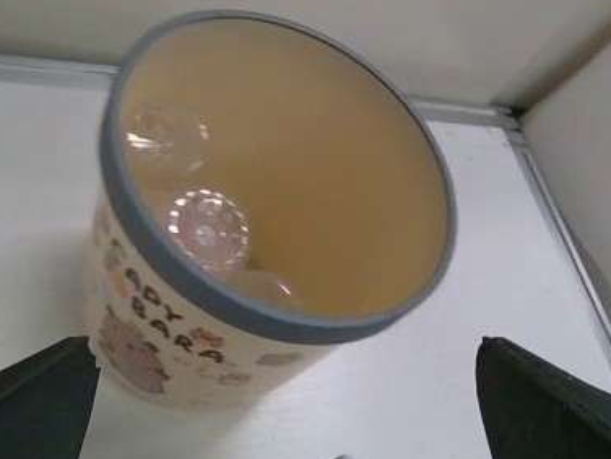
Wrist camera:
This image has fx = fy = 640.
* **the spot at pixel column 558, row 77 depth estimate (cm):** 98.7
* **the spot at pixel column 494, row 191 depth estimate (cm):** 88.0
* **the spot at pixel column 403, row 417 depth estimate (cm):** 63.0
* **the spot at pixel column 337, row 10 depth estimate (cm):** 74.6
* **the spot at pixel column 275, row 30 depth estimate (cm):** 46.3
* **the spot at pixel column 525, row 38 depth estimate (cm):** 88.6
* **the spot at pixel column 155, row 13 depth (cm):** 68.0
